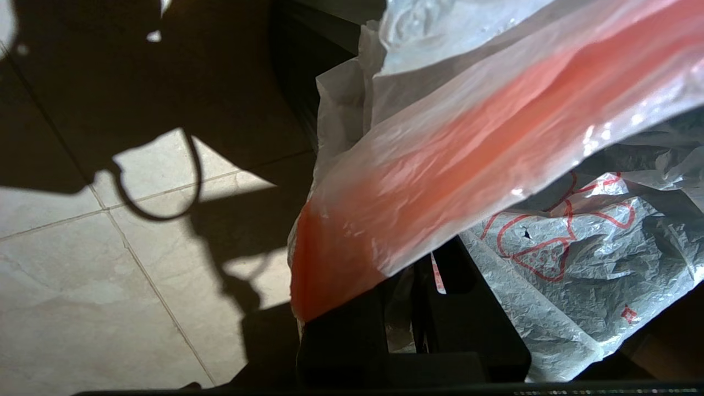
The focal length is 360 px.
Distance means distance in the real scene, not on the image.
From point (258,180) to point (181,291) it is 15.7 cm.
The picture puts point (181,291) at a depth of 39.7 cm.
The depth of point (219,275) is 40.5 cm.
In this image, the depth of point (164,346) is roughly 42.8 cm.
